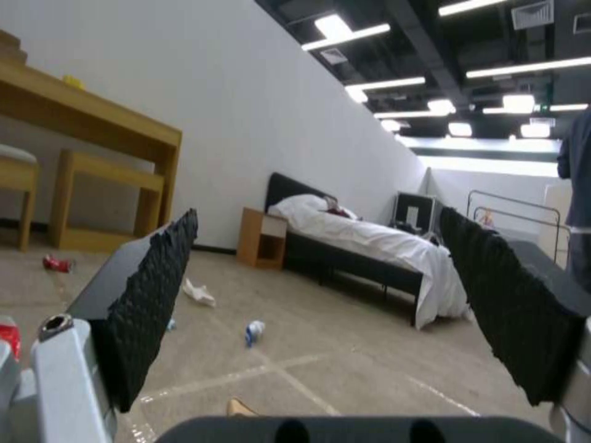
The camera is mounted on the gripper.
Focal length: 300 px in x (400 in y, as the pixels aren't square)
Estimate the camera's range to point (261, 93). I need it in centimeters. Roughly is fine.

349 cm.

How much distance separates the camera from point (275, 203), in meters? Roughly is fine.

3.73 m.

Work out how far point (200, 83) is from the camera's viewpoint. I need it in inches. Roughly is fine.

116 in.

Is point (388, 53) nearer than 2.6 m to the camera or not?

No.

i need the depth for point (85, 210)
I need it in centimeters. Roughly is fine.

235 cm.

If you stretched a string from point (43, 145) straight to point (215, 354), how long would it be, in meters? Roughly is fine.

1.93 m.

